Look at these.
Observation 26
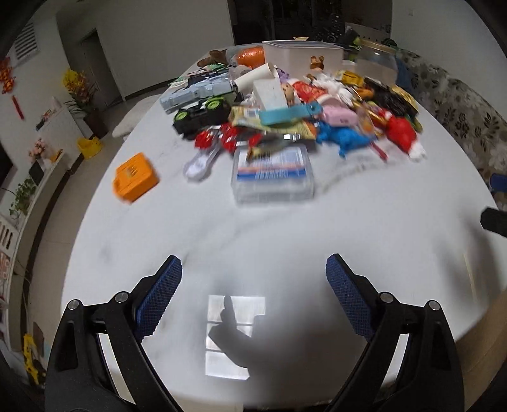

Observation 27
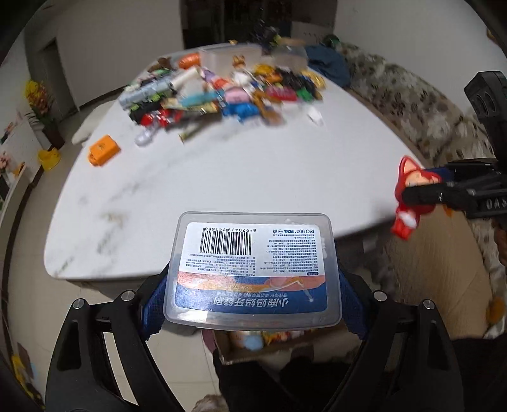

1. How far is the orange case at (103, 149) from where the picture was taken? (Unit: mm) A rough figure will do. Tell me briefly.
The depth is 287 millimetres.
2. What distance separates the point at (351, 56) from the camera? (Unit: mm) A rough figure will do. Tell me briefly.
Around 1322 millimetres.
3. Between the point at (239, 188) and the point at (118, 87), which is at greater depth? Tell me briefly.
The point at (118, 87) is farther.
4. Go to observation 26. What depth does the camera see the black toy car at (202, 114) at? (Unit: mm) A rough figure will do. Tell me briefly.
That's 267 millimetres.
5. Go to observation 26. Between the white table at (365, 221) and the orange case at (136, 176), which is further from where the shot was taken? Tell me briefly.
The orange case, it's more distant.
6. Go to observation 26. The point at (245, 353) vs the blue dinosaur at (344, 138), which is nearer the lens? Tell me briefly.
Pretty sure it's the point at (245, 353).
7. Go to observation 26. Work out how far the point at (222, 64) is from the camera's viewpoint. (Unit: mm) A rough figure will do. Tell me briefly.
Approximately 558 millimetres.
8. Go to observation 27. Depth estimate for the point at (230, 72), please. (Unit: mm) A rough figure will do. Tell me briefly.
Somewhere near 501 millimetres.
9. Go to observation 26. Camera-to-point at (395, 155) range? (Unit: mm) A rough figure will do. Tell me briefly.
Roughly 237 millimetres from the viewpoint.
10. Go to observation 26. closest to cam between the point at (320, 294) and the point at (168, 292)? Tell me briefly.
The point at (168, 292) is closer.
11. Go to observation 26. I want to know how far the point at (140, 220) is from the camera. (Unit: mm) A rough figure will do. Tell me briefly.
Close to 214 millimetres.
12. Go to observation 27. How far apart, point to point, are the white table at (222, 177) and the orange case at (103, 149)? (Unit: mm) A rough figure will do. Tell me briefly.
I get 264 millimetres.
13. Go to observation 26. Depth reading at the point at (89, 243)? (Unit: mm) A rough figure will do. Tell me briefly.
Approximately 199 millimetres.
